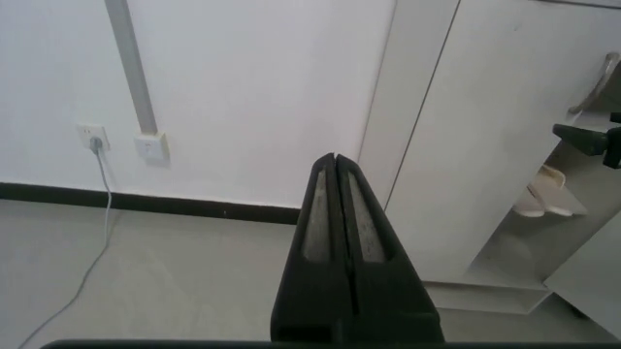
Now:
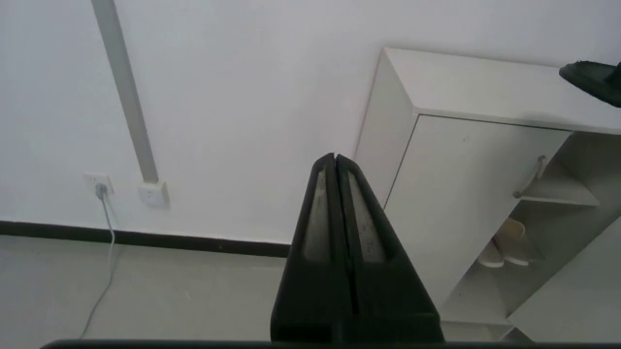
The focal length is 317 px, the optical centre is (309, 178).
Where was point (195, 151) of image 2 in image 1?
[197, 94]
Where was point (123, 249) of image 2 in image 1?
[120, 215]
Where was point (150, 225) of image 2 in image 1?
[149, 186]
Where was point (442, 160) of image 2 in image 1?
[487, 49]
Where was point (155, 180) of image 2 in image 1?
[154, 132]
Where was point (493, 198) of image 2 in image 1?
[543, 108]
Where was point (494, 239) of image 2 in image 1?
[529, 187]
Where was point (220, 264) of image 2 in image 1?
[224, 230]
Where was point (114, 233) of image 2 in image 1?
[111, 195]
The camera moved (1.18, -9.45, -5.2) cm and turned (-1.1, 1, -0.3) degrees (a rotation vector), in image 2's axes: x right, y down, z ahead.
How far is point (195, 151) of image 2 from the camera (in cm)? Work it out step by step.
In image 1: (197, 94)
Lens distortion: small
Corrected for the turn = (197, 94) rotated by (1.1, -1, 0.3) degrees = (191, 86)
Shift in y = 86 - 151 = -65 px
Pixels from centre = 86 - 178 = -92 px
Depth = (focal length * move down - pixels from centre * move ahead) / shift = (317 * (-9.45) - (-92) * (-5.2)) / (-65) = (-2995.65 - 478.4) / (-65) = -3474.05 / (-65) = 53.4 cm
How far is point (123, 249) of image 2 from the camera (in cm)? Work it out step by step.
In image 1: (120, 215)
Lens distortion: small
Corrected for the turn = (120, 215) rotated by (1.1, -1, 0.3) degrees = (113, 208)
Shift in y = 208 - 249 = -41 px
Pixels from centre = 208 - 178 = 30 px
Depth = (focal length * move down - pixels from centre * move ahead) / shift = (317 * (-9.45) - 30 * (-5.2)) / (-41) = (-2995.65 - (-156)) / (-41) = -2839.65 / (-41) = 69.3 cm
